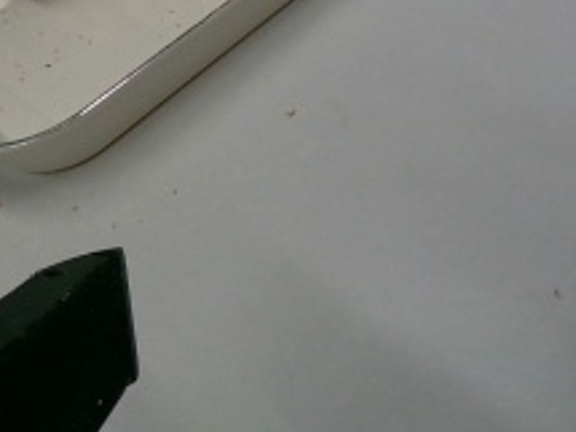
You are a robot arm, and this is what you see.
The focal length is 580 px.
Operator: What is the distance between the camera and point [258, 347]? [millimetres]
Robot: 130
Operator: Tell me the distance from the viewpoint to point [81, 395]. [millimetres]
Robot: 79
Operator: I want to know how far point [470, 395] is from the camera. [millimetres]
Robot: 111
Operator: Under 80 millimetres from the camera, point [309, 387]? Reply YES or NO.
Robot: NO
